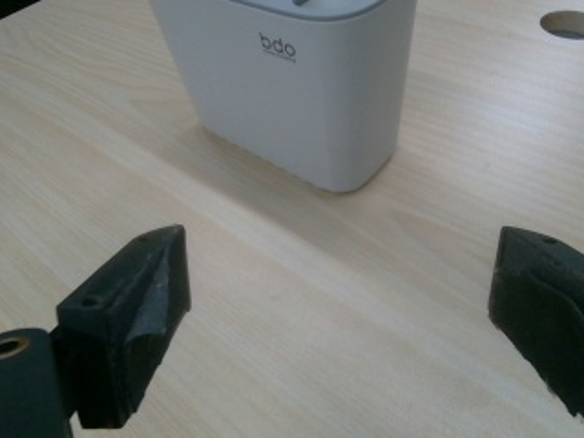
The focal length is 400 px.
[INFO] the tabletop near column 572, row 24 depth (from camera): 0.343 m
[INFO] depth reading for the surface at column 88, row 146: 0.302 m
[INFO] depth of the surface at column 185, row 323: 0.205 m
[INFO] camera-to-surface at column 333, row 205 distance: 0.240 m
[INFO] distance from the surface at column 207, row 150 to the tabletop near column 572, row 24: 0.339 m
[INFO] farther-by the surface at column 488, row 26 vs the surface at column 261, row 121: 0.109 m
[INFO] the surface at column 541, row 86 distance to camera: 0.284 m
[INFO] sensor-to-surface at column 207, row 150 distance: 0.284 m
